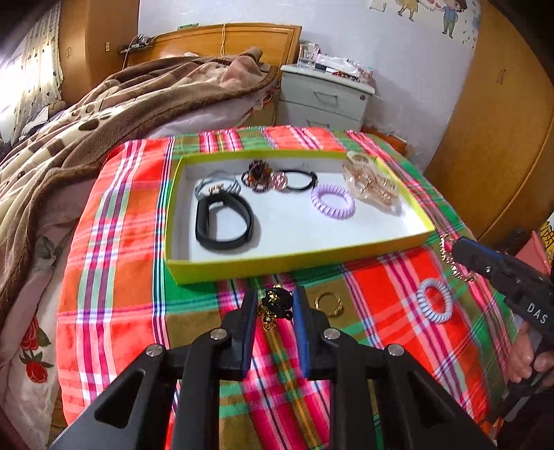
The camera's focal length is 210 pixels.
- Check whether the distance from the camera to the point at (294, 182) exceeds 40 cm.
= no
